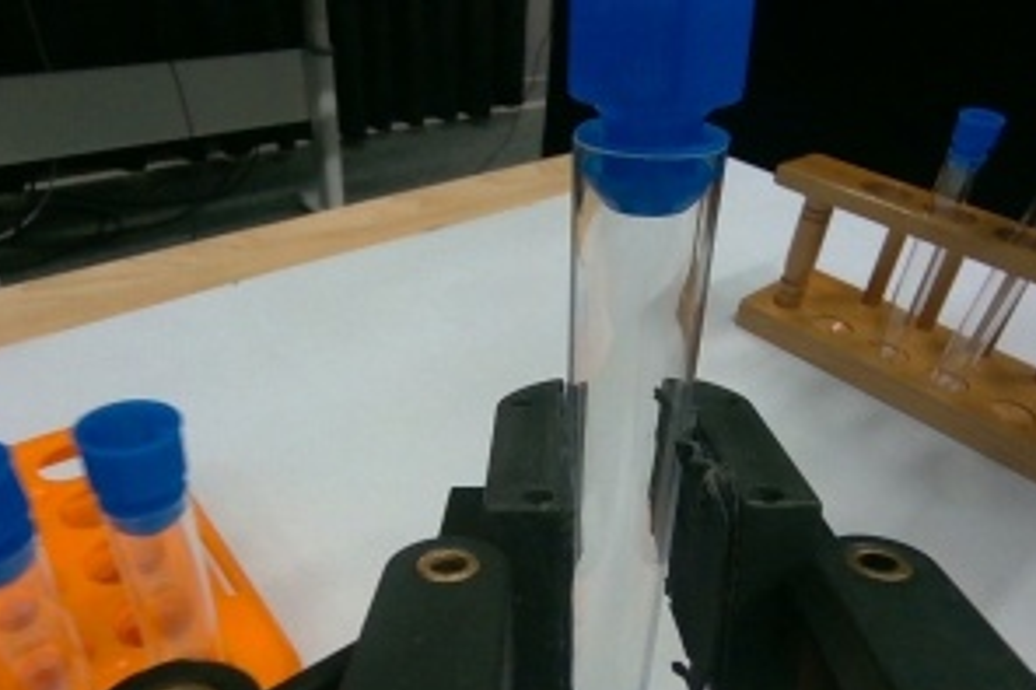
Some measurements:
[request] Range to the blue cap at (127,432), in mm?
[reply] 125 mm
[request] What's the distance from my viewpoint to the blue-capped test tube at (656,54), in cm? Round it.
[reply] 6 cm
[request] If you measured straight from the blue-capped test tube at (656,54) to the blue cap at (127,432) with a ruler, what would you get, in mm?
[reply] 107 mm
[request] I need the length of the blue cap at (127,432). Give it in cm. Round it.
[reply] 2 cm
